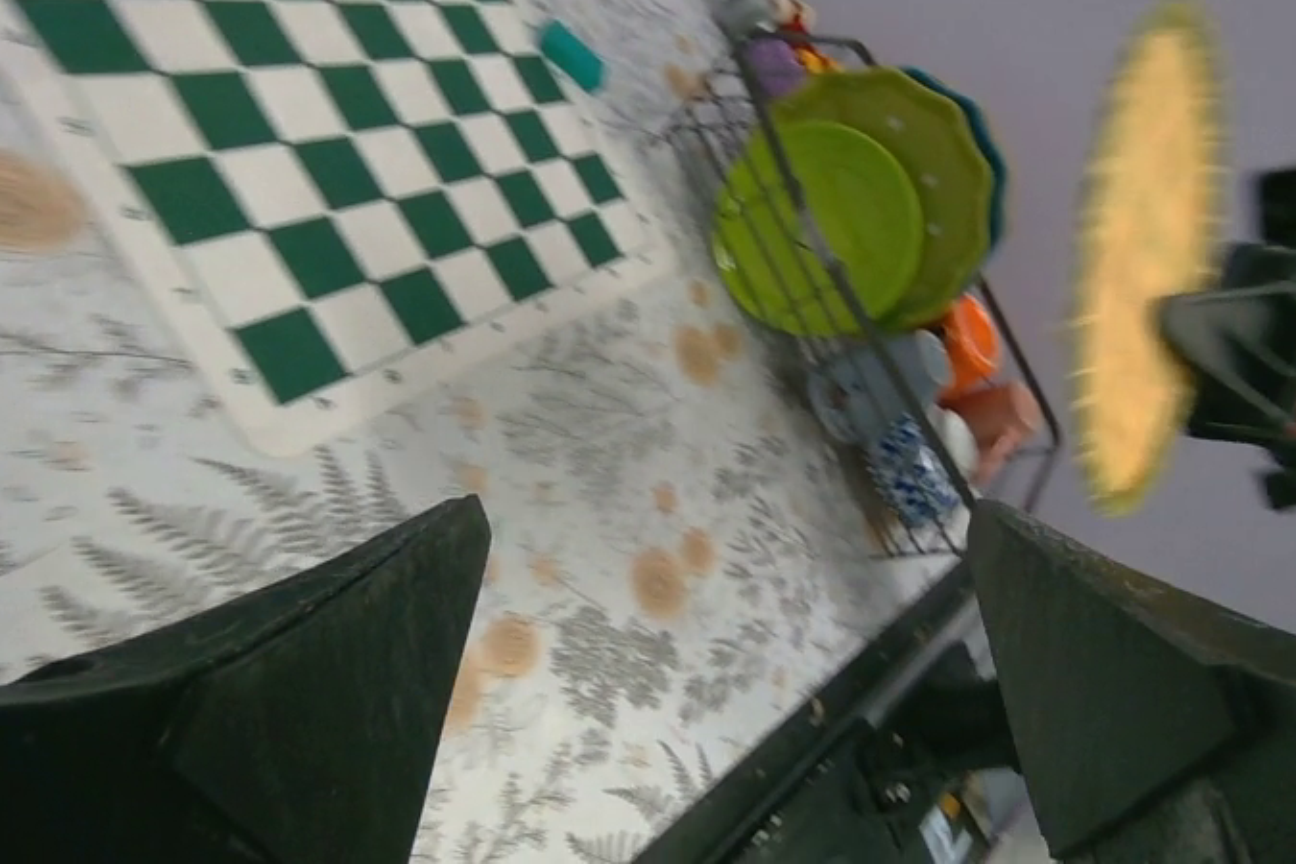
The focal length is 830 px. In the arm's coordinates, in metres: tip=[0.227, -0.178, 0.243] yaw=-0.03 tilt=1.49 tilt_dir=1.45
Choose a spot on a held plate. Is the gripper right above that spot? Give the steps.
Held plate: pixel (1145, 252)
Spot straight below the gripper: (221, 712)
Offset right in the image ≈ 0.167 m
Offset up in the image ≈ 0.148 m
Image right, in the arm's axes = (cos(yaw), sin(yaw)) = (cos(-0.03), sin(-0.03)) = (1.000, -0.030)
Image up, in the arm's axes = (-sin(yaw), cos(yaw)) = (0.030, 1.000)
Move = offset right · image right + offset up · image up = 0.167 · (1.000, -0.030) + 0.148 · (0.030, 1.000) = (0.171, 0.143) m
New position = tip + move = (0.227, -0.178) + (0.171, 0.143) = (0.398, -0.035) m
Length of the move = √(0.171² + 0.143²) = 0.223 m
Lined up (within 0.02 m)? 0.223 ≥ 0.02, so no
